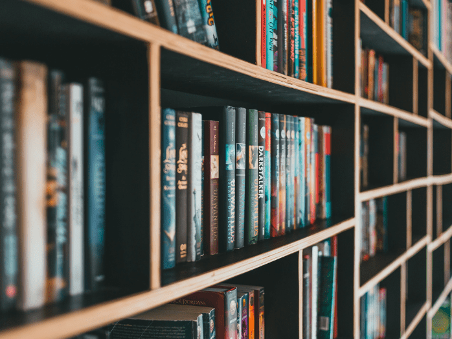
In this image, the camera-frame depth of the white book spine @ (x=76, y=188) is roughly 60.7 centimetres.
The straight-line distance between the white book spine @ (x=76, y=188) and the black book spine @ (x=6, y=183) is 7.9 centimetres.
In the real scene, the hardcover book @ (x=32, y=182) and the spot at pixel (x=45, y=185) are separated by 1.7 centimetres, point to point.
